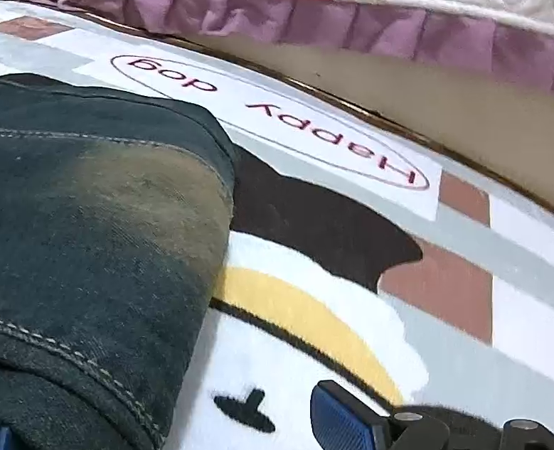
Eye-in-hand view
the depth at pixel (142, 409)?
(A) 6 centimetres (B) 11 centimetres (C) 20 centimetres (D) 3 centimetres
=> (B)
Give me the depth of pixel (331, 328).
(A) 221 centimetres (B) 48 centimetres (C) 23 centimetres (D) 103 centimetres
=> (C)
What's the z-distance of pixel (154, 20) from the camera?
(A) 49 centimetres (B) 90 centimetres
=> (A)
